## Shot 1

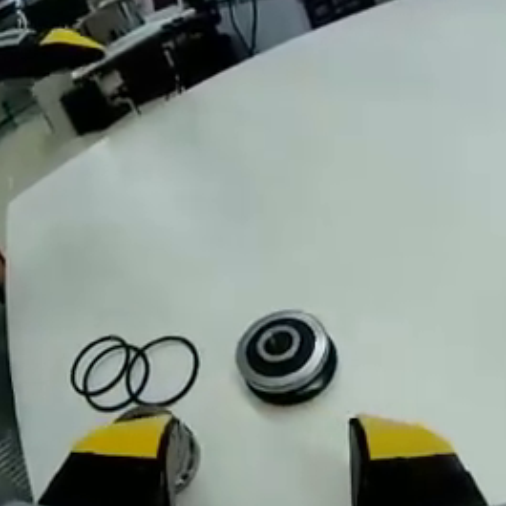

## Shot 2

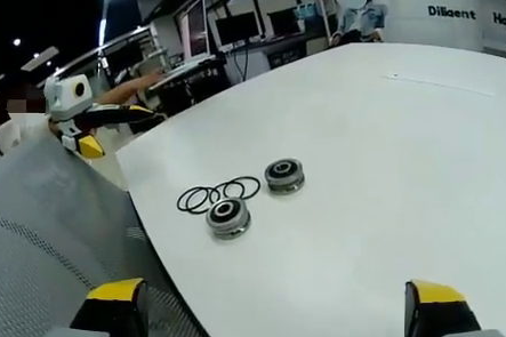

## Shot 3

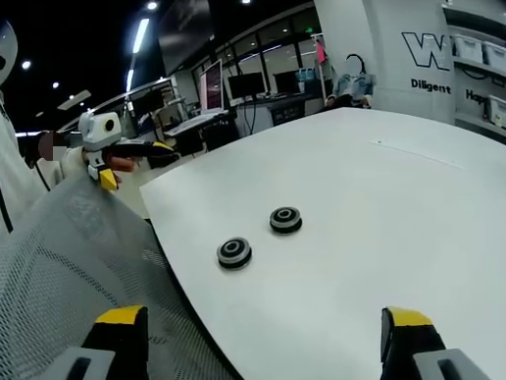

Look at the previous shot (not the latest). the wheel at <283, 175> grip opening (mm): 39
